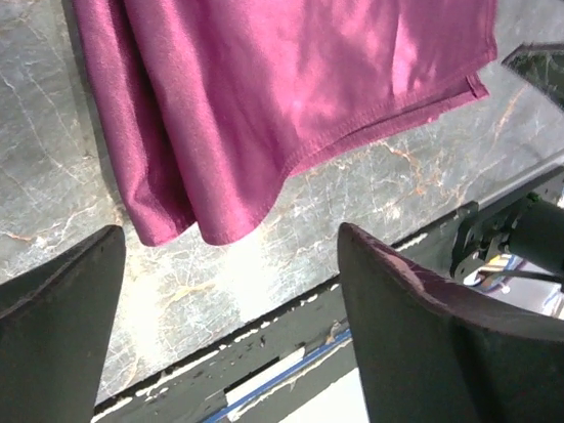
forward fingertip travel left to the cloth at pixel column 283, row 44:
0.098 metres
left or right from the gripper to the cloth:
Right
